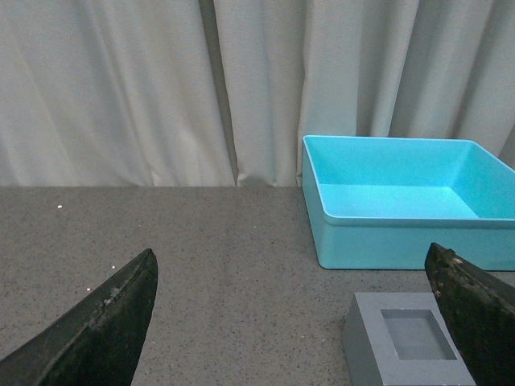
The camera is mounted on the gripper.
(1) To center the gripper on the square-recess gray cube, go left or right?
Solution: That's right.
